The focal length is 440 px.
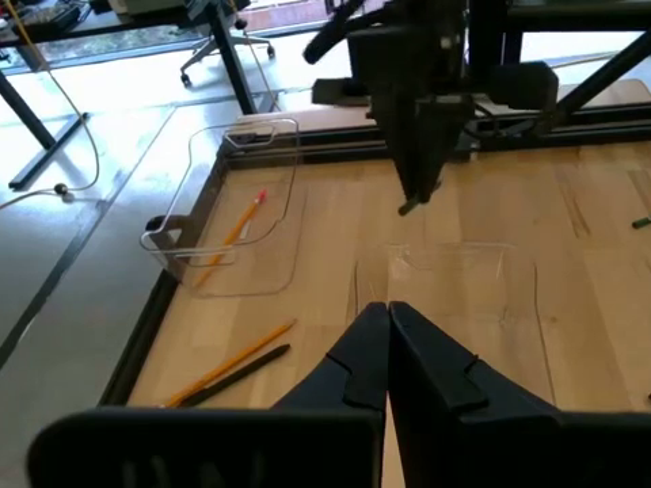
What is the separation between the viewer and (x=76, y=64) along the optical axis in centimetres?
392.1

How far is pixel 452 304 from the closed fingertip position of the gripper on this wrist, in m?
0.42

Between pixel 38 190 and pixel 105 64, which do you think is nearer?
pixel 38 190

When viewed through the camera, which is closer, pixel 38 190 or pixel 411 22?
pixel 411 22

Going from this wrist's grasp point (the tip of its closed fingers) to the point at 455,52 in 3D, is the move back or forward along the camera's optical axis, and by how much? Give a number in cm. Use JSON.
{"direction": "forward", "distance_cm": 20.0}

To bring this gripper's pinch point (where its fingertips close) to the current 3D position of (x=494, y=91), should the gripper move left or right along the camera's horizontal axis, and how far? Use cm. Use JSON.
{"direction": "right", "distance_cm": 9.9}

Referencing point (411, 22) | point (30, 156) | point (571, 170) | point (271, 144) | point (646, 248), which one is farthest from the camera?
point (30, 156)

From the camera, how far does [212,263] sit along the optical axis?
63.4 cm

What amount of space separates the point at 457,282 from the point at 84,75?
4311mm

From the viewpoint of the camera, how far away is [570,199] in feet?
1.90

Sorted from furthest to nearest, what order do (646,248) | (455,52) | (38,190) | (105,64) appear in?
1. (105,64)
2. (38,190)
3. (646,248)
4. (455,52)

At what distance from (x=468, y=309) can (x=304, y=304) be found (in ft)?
0.65

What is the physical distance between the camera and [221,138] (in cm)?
82.8

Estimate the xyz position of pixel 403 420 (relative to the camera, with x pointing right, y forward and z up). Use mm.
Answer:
(16, 89, -37)

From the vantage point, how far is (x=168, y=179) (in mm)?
2585

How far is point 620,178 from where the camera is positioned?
58.7cm

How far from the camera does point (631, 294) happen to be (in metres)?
0.46

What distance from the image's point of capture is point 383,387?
0.06m

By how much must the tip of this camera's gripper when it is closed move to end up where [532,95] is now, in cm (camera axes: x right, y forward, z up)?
(12.2, 17.6, 11.9)

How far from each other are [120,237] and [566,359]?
2.29 m

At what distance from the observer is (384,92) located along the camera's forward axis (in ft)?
1.03

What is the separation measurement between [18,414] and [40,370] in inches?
7.00

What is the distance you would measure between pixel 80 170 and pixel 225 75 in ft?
4.15

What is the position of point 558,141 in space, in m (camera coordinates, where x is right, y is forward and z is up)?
(0.357, 0.654, 0.157)

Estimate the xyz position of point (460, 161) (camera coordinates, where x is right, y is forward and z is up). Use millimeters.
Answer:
(212, 680, 129)

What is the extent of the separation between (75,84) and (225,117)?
175.3 cm
